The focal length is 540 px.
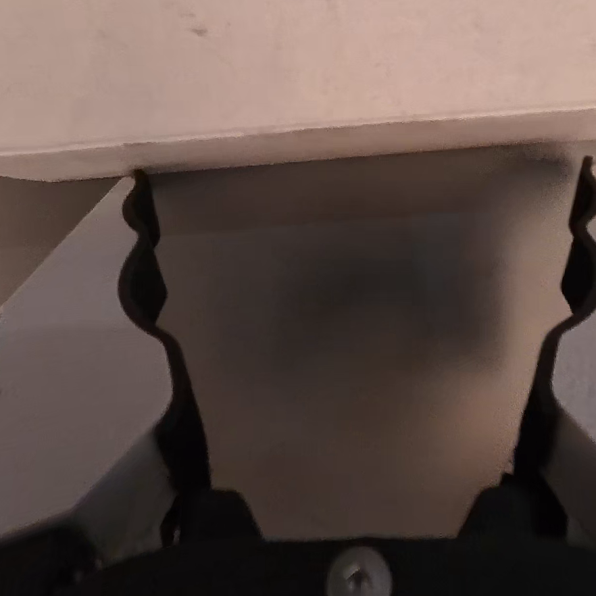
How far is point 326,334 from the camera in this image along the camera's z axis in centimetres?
15.8

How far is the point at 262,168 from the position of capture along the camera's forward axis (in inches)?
5.91

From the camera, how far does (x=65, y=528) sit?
0.223 feet

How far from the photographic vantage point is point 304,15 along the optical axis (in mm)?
92

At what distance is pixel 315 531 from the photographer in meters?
0.169

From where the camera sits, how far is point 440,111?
0.303ft

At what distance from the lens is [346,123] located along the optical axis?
0.311 ft

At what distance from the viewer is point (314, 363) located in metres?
0.160
